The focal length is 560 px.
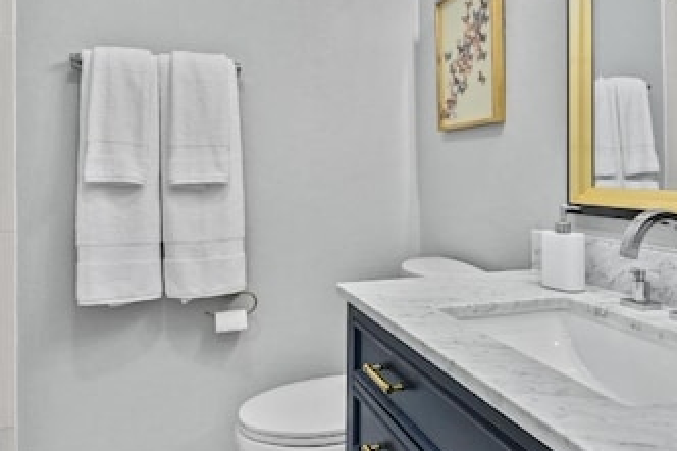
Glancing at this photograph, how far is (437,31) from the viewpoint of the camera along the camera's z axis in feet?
6.39

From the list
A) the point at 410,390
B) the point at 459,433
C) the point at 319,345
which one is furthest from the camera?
the point at 319,345

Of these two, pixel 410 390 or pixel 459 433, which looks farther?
pixel 410 390

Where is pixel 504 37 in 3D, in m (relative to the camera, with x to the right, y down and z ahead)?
(0.48, -0.54, 1.58)

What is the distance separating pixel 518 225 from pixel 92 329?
1353 millimetres

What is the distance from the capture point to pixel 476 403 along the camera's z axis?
751mm

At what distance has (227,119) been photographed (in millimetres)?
1830

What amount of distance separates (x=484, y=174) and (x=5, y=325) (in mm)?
1516

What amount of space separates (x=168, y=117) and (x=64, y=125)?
0.32 m

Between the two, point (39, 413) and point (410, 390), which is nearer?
point (410, 390)

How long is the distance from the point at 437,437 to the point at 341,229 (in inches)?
50.3

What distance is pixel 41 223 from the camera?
1.77 metres

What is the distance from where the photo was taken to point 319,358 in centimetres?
211

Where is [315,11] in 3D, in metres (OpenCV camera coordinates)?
(-0.08, -0.79, 2.00)

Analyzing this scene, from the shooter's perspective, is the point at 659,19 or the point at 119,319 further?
the point at 119,319

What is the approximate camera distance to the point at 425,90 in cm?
210

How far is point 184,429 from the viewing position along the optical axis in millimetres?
1961

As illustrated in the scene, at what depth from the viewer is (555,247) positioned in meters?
1.21

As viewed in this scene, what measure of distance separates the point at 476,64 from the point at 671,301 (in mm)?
936

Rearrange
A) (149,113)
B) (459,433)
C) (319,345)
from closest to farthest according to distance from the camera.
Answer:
(459,433) → (149,113) → (319,345)

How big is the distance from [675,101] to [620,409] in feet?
2.37

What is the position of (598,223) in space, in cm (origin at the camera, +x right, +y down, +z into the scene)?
(59, -1, 127)

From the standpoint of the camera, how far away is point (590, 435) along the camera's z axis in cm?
56
